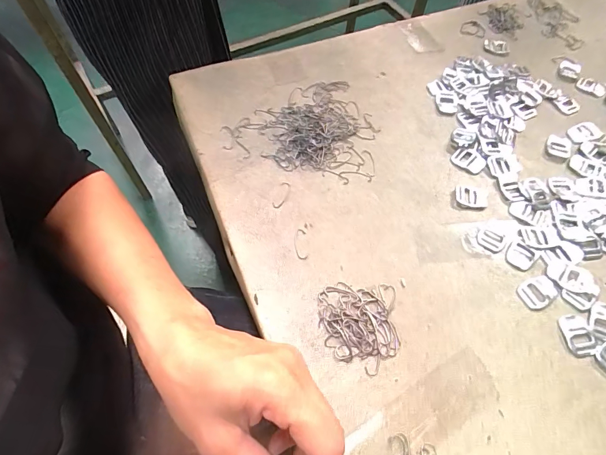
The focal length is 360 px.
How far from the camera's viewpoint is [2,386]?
0.179 meters

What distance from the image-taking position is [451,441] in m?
0.303

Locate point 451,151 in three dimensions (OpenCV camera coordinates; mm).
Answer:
(194, -99, 468)

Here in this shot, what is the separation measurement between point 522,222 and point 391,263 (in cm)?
17.1

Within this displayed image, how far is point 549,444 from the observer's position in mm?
306

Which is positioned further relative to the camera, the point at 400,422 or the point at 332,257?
the point at 332,257

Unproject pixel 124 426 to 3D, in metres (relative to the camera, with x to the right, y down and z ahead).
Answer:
(-0.152, 0.170, 0.305)

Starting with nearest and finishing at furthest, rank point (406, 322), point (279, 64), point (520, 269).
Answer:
1. point (406, 322)
2. point (520, 269)
3. point (279, 64)

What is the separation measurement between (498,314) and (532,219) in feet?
0.438

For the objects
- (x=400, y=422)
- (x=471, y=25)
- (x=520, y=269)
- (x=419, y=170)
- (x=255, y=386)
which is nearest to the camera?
(x=255, y=386)

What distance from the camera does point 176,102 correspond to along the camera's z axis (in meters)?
0.486

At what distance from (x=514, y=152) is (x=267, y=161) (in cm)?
32.0

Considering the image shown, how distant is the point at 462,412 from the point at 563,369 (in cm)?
11.3

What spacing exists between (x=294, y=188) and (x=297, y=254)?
0.088m

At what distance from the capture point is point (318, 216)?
1.338 ft

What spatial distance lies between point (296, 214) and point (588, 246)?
328mm

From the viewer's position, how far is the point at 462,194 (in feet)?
1.420

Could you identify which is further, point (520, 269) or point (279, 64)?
point (279, 64)

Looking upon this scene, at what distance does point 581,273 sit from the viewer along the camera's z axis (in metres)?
0.381

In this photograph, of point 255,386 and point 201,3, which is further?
point 201,3

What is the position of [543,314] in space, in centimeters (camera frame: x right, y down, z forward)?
(24.3, 8.8, 36.1)

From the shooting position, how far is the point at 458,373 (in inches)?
13.00

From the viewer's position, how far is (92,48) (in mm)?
555
